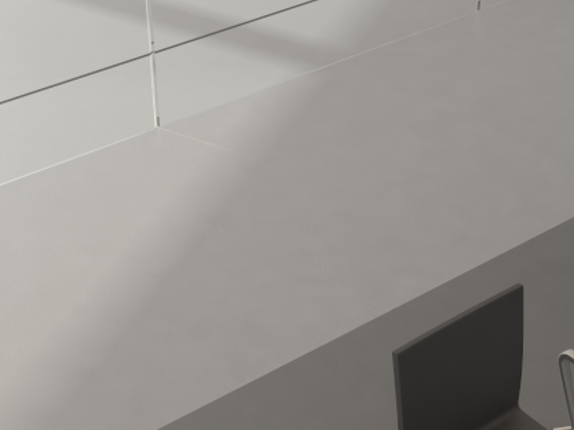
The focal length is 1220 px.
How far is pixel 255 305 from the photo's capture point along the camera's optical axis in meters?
4.19

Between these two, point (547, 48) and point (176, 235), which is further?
point (547, 48)

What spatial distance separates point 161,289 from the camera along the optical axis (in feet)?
14.0

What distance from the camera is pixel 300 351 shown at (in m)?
4.00

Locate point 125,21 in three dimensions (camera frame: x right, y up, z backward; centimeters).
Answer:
(-62, 75, -482)

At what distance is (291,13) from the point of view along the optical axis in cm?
534

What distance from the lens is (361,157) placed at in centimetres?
499

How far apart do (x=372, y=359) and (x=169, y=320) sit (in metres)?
0.70

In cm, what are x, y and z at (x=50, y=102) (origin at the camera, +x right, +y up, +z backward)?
(-91, 43, -477)

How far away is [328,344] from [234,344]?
1.02ft

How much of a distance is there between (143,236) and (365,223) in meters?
0.83

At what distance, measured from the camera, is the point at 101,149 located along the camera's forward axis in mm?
5030

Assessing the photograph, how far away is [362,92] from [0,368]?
221 centimetres

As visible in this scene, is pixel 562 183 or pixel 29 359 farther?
pixel 562 183

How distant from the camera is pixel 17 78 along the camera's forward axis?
4.63 meters

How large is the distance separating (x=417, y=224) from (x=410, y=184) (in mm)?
272

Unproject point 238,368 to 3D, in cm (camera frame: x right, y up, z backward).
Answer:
(-16, -50, -393)

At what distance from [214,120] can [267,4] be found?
538 millimetres

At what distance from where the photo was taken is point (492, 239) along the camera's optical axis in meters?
4.52

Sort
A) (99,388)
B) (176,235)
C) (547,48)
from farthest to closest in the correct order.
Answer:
(547,48)
(176,235)
(99,388)

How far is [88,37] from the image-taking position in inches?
187

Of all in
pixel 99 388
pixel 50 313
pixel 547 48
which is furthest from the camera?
pixel 547 48

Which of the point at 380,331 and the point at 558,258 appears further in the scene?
the point at 558,258
